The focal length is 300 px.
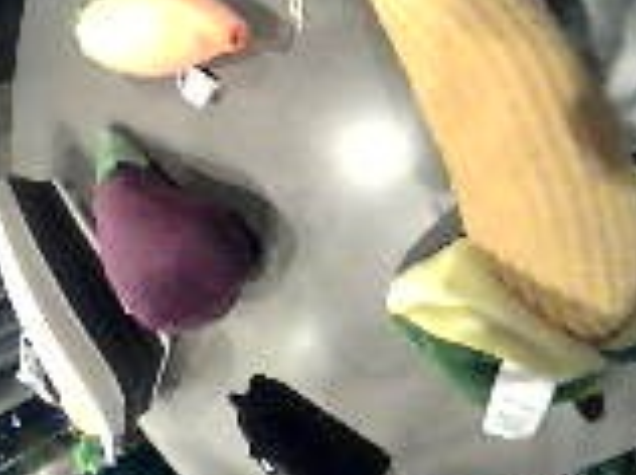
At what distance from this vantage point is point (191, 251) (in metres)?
0.145

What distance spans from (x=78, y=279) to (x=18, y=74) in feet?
1.878

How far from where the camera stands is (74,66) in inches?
10.37

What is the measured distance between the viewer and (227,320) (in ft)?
0.798

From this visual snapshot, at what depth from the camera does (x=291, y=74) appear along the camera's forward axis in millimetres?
152

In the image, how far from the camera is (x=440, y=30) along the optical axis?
0.071 m

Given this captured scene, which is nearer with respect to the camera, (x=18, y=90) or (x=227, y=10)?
(x=227, y=10)

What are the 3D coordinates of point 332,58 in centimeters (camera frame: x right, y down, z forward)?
(0.9, -8.9, 13.9)

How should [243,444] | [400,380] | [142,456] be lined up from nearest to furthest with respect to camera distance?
[400,380] → [243,444] → [142,456]

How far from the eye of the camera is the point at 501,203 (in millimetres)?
78

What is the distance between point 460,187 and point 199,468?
0.618m

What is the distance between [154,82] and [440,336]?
256 mm

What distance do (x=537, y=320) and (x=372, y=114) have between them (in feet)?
0.359

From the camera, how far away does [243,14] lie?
152mm

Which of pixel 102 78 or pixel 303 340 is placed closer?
pixel 303 340

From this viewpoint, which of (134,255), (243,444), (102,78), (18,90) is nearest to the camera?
(134,255)

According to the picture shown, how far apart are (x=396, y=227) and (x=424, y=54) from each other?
87mm

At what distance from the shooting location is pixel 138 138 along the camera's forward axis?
0.235 metres

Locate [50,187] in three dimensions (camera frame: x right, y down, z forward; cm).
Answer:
(-34.2, -6.8, 29.6)

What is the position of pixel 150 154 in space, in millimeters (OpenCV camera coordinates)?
(-142, -73, 233)

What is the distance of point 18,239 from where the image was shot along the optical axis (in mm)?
202

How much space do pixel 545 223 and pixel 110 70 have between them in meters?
0.344

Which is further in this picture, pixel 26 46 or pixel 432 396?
pixel 26 46
